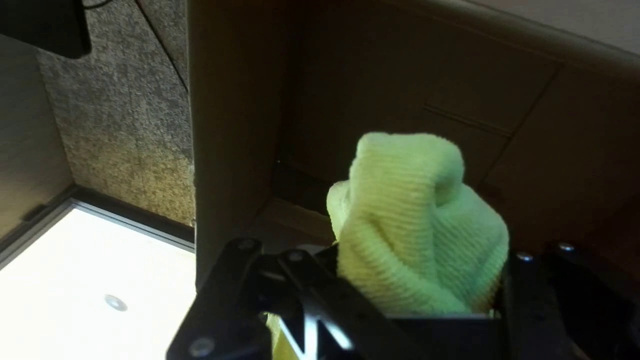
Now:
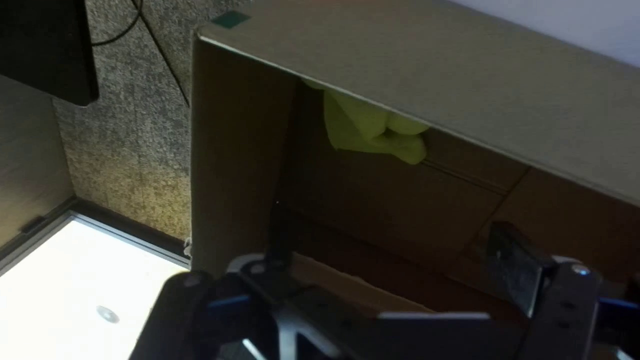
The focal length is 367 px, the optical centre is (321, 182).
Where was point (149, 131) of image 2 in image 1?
[145, 113]
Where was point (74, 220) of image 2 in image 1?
[75, 208]
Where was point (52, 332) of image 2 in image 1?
[61, 318]
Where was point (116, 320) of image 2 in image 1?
[124, 308]
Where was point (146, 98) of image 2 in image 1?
[140, 78]
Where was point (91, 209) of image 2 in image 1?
[91, 196]
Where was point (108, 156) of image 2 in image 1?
[105, 141]
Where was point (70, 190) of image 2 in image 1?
[70, 177]
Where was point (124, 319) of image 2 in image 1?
[132, 307]
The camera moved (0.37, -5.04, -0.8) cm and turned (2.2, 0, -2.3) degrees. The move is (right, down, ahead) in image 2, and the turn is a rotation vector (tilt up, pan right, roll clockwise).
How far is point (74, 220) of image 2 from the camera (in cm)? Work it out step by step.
Same point in image 1: (75, 208)
Lens distortion: small
Corrected for the turn = (75, 208) rotated by (-2.2, 0, 2.3) degrees = (73, 212)
Parallax in y = 212 - 220 = -8 px, too small to triangulate
Depth by eye ~ 225.7 cm
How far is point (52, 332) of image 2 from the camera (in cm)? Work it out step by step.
Same point in image 1: (61, 318)
Lens distortion: small
Corrected for the turn = (61, 318) rotated by (-2.2, 0, 2.3) degrees = (52, 323)
Parallax in y = 323 - 332 = -9 px, too small to triangulate
Depth by eye ~ 208.2 cm
